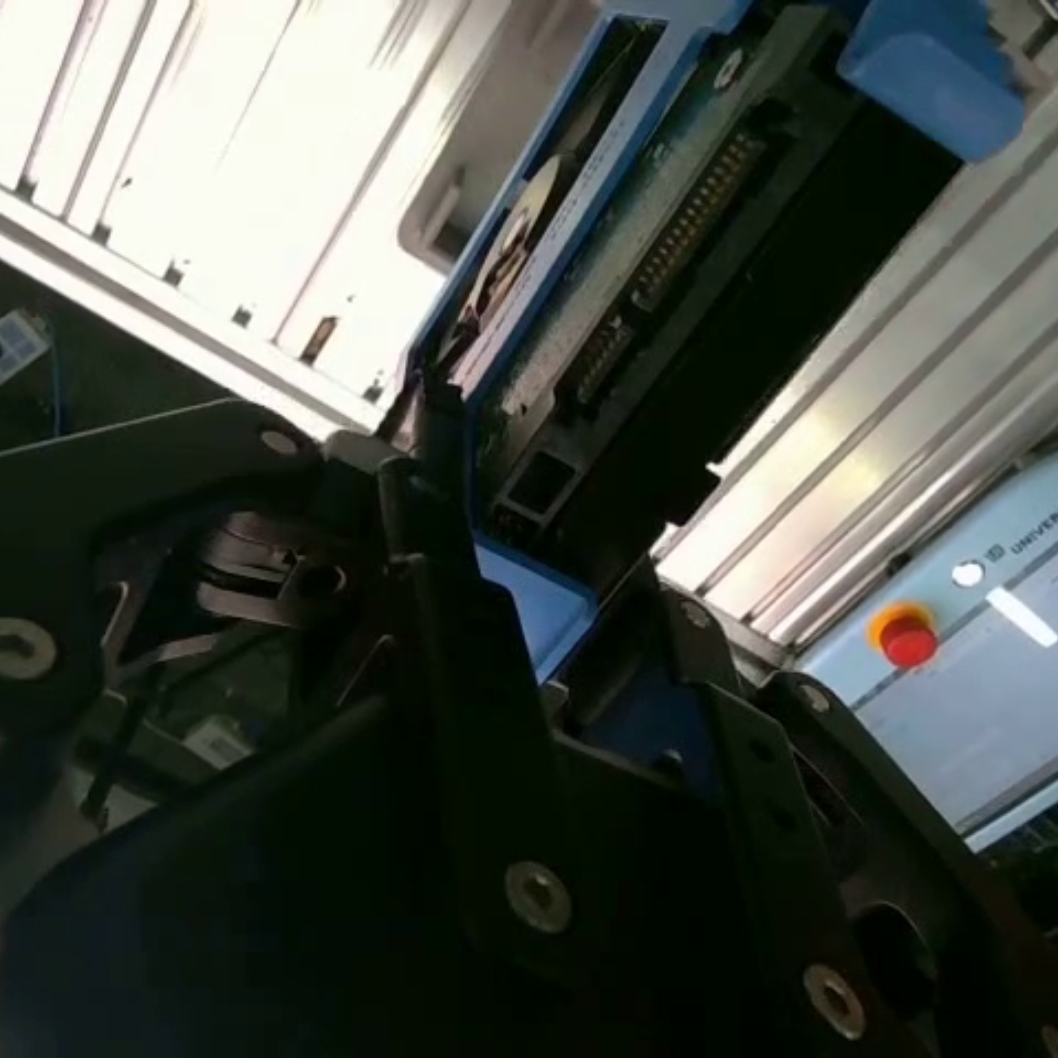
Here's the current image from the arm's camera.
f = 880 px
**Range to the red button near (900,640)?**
0.501 m, roughly.

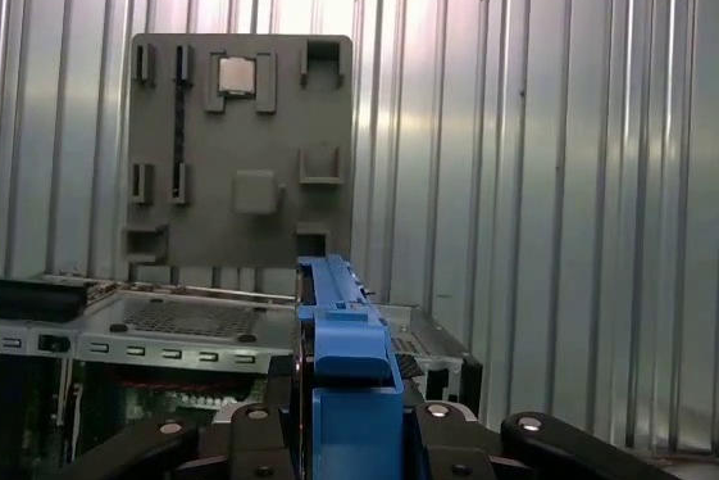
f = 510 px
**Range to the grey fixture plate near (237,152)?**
0.474 m, roughly.

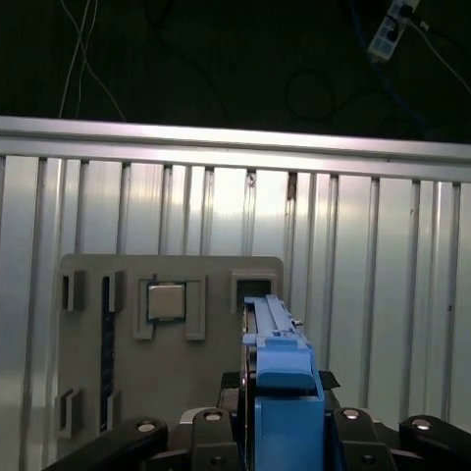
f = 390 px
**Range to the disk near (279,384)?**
0.120 m, roughly.

